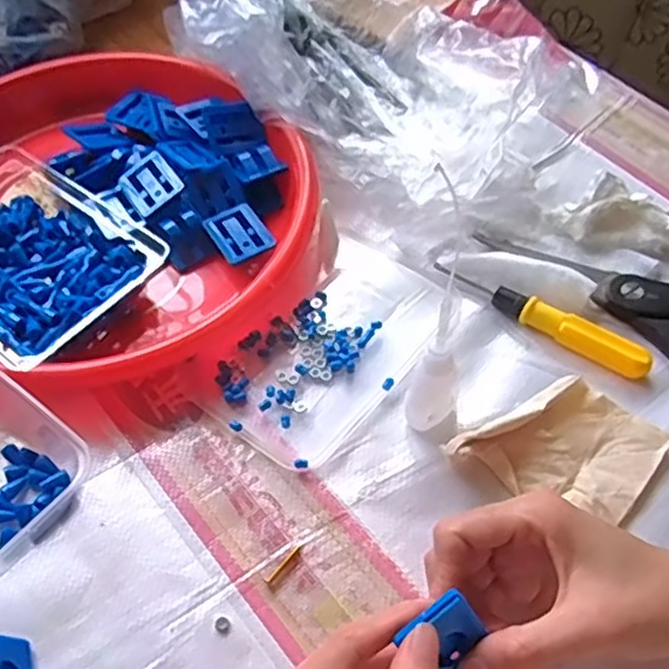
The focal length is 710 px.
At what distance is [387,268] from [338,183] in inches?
3.07

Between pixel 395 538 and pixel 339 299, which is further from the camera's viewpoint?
pixel 339 299

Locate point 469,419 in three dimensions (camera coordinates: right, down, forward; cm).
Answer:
(8.0, 5.3, 42.1)

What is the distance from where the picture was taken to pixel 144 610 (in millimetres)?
348

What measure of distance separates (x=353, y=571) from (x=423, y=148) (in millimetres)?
300

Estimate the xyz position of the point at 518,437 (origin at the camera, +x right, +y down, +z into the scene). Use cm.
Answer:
(10.3, 5.9, 39.5)

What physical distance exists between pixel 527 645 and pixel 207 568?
0.17 m

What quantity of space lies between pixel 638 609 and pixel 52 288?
0.38 meters

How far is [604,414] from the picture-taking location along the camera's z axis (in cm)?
40.9

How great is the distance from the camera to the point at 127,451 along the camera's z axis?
1.344 ft

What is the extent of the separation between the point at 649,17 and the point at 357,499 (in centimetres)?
122.9

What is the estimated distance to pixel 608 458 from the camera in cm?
39.5

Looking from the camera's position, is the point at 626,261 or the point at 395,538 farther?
the point at 626,261

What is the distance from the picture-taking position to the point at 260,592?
35.4cm

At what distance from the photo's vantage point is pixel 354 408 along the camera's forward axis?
42.5cm

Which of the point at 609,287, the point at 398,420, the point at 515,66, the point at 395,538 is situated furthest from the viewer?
the point at 515,66

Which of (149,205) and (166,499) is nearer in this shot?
(166,499)

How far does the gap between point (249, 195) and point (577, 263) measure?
227mm

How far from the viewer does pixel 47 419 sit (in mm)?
383

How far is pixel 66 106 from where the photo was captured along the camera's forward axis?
587mm

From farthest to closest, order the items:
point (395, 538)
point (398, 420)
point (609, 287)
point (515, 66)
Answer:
point (515, 66) → point (609, 287) → point (398, 420) → point (395, 538)

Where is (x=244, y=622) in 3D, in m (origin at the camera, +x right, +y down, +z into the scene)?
(-0.047, 0.149, 0.344)

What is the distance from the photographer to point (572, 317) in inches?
17.41
